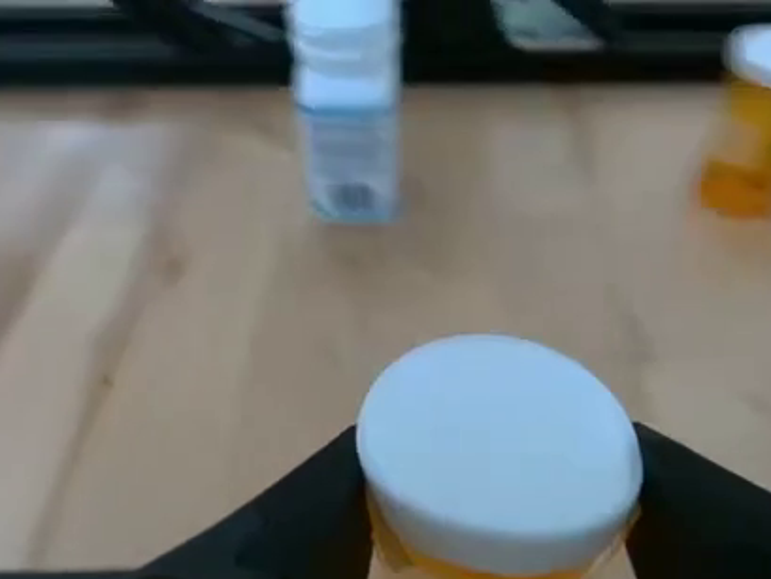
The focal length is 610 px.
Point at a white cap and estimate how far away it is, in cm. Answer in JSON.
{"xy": [498, 446], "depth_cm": 9.1}
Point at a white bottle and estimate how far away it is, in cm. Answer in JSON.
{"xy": [336, 102], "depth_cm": 22.5}
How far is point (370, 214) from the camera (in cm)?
26.4
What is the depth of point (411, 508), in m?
0.083
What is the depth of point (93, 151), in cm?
30.7
